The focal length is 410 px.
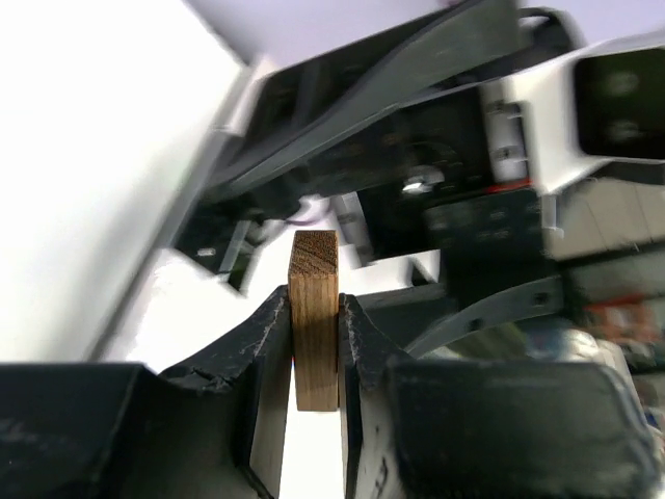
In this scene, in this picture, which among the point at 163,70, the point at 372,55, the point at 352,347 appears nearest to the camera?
the point at 352,347

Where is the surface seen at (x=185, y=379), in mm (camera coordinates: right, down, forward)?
(-21, 18, 58)

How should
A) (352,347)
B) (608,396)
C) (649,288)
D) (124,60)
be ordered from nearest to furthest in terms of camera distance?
(608,396) → (352,347) → (124,60) → (649,288)

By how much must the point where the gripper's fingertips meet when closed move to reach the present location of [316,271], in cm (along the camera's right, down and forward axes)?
(0.1, -1.1, -2.9)

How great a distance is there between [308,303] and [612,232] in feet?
13.116

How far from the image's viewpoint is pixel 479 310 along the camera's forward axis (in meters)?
0.184

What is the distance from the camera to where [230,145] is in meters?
0.578

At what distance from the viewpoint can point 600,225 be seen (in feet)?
11.049

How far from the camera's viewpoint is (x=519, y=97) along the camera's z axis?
17.3 centimetres

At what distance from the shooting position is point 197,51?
57.1 centimetres

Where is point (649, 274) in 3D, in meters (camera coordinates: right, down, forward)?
(2.684, 0.183, 3.412)

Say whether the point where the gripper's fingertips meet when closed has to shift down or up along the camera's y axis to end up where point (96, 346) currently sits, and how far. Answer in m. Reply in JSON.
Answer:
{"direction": "down", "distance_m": 0.073}

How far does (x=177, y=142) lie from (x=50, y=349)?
0.276 m

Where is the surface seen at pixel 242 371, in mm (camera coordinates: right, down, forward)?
(-16, 21, 73)

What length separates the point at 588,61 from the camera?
0.166m

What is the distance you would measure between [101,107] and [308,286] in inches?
17.37

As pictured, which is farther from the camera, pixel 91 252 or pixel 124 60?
pixel 124 60

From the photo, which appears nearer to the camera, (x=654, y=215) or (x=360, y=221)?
(x=360, y=221)

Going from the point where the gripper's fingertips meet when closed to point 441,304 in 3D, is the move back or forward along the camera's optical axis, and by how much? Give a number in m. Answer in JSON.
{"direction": "forward", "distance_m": 0.037}

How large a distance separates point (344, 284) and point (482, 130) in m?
0.524

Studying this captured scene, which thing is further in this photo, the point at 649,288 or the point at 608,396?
the point at 649,288

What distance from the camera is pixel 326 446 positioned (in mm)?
583

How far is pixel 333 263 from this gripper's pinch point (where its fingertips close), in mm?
29

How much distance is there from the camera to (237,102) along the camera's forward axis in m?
0.610

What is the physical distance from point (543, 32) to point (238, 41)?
0.557m

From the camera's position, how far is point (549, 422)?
31 mm

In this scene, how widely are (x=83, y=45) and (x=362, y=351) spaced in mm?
520
